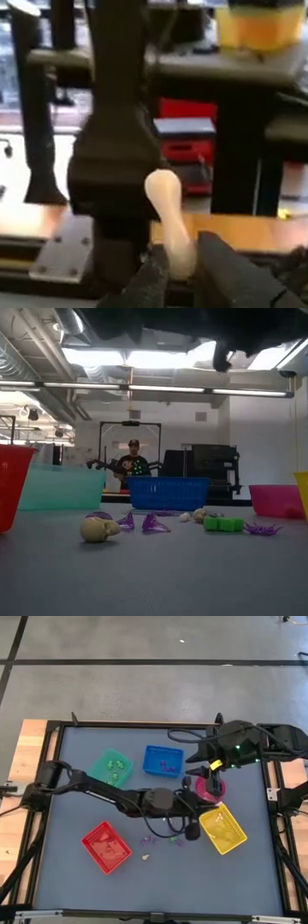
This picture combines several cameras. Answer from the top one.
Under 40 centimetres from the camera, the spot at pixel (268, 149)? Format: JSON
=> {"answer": false}
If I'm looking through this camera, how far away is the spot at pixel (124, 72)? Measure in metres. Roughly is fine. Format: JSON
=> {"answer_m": 0.36}
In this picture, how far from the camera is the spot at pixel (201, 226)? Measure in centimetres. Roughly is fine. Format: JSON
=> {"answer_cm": 53}
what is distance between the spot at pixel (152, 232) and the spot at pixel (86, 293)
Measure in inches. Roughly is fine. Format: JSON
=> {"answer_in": 3}
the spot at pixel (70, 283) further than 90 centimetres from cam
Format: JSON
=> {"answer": false}
